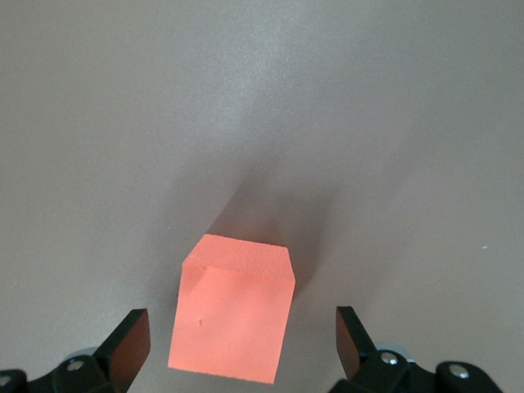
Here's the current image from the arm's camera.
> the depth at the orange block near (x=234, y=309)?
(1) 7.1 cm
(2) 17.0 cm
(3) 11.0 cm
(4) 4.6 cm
2
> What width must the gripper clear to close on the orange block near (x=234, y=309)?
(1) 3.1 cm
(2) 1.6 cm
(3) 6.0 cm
3
